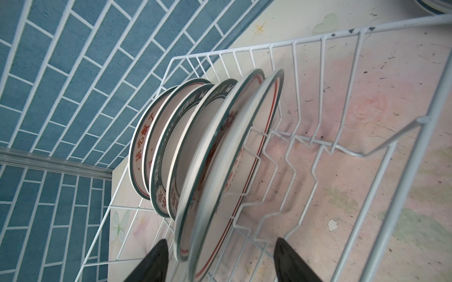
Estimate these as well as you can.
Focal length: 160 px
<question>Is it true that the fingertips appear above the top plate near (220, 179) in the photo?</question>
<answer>no</answer>
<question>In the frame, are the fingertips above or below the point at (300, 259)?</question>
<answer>above</answer>
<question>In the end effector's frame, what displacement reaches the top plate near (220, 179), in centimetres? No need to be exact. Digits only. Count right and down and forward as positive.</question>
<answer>0, -4, 1</answer>
